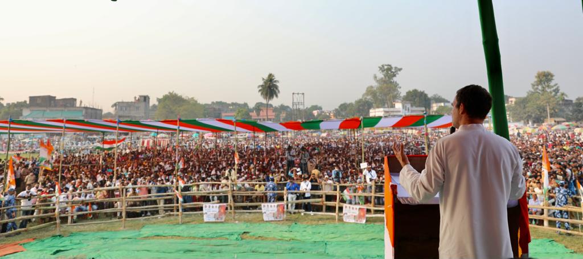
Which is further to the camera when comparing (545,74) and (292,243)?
(545,74)

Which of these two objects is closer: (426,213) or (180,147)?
(426,213)

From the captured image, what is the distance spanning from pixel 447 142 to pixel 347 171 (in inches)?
494

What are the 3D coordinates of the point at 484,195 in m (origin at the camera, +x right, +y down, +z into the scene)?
(0.73, 0.25, 1.26)

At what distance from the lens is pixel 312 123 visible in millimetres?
13062

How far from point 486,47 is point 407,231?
0.91 meters

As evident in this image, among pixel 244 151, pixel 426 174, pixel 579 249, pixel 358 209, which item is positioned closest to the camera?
pixel 426 174

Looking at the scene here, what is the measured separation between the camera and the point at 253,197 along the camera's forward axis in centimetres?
1053

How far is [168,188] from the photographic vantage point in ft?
36.4

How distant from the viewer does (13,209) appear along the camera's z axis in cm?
816

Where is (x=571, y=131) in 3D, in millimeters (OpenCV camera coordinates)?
(27997, 227, 33312)

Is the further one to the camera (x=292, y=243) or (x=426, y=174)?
(x=292, y=243)

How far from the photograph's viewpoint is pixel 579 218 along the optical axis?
8.98 meters

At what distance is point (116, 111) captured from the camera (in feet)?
217

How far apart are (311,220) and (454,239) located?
8.11m

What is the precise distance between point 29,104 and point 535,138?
63.8 metres

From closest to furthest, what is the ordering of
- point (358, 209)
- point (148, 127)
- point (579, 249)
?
point (579, 249)
point (358, 209)
point (148, 127)

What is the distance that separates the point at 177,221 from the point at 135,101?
6597 cm

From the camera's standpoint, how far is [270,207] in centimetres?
902

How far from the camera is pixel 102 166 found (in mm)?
17234

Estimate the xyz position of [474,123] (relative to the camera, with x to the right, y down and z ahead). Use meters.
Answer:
(0.74, -0.02, 1.34)

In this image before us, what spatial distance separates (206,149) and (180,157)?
3.55 m

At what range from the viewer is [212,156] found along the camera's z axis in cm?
2098
